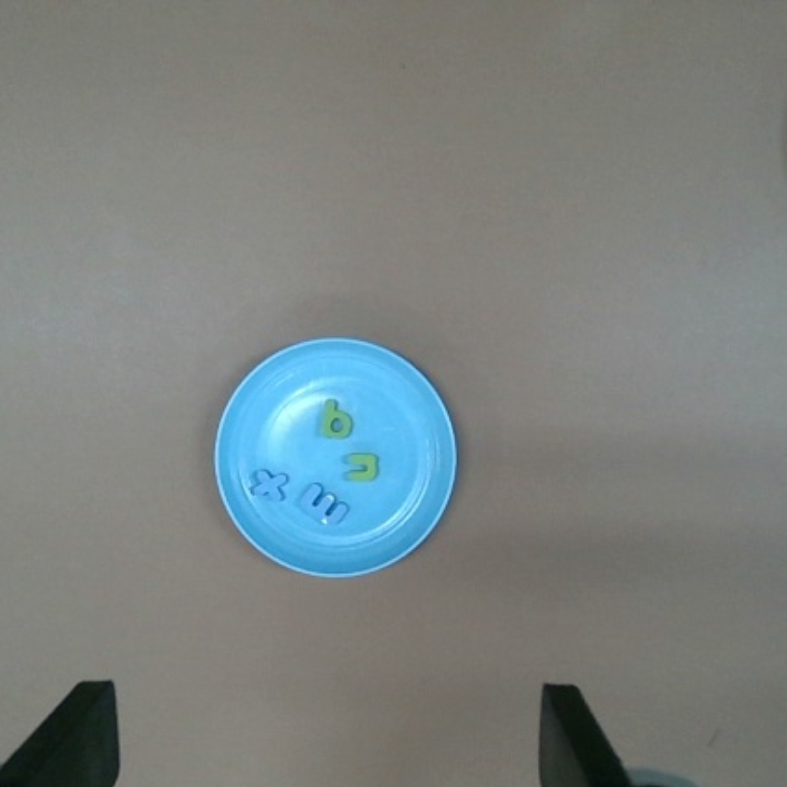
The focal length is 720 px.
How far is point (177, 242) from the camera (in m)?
0.600
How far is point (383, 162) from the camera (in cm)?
59.9
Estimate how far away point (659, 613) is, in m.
0.650
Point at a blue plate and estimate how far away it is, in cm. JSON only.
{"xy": [336, 455], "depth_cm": 61.8}
